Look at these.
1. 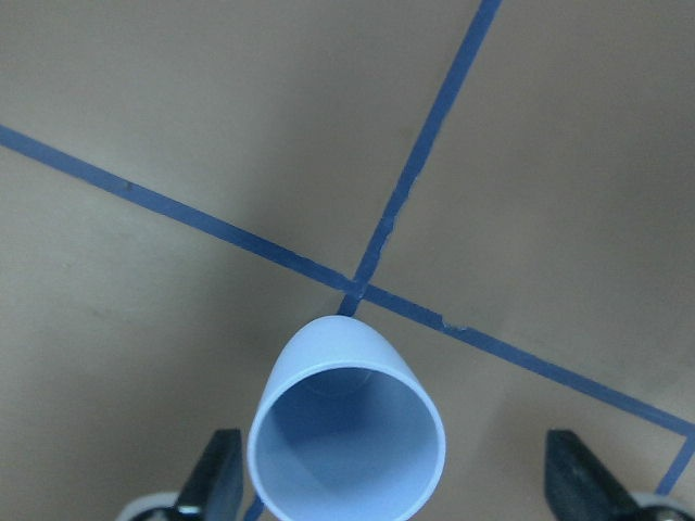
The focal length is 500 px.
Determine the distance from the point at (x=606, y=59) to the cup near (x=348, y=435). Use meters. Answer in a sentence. My estimate is 0.28 meters.
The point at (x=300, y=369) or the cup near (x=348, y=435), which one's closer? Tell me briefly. Going with the point at (x=300, y=369).
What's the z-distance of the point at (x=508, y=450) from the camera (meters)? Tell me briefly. About 0.36 meters from the camera.
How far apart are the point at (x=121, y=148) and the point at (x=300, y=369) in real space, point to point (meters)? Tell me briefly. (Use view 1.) Best guess: 0.19 meters.
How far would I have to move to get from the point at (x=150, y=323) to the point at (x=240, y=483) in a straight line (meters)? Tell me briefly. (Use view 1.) ~0.21 meters
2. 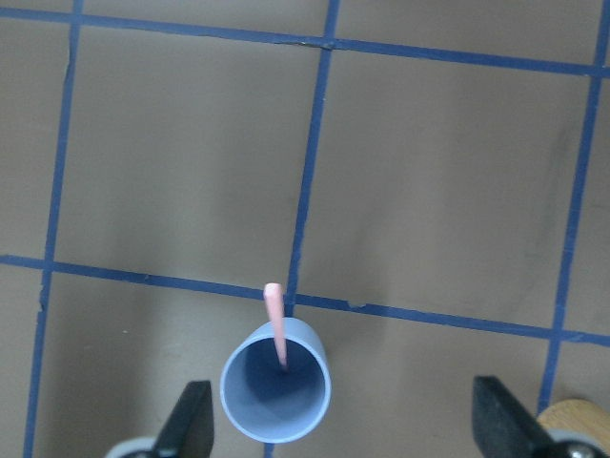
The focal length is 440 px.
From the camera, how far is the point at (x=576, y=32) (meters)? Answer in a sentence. It's 0.39 meters away.
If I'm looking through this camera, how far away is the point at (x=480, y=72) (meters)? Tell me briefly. Maybe 0.40 meters.
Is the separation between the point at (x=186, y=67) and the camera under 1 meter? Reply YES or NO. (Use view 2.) YES
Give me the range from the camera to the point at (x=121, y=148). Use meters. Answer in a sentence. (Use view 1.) It's 0.31 meters away.
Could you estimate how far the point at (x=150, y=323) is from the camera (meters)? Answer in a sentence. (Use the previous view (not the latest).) That's 0.33 meters.
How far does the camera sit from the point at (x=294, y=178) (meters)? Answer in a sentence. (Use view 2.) The depth is 0.42 meters.
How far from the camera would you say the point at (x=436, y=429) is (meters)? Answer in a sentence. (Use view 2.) It's roughly 0.42 meters from the lens.
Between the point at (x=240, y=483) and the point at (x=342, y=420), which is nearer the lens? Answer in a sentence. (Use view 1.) The point at (x=240, y=483) is in front.
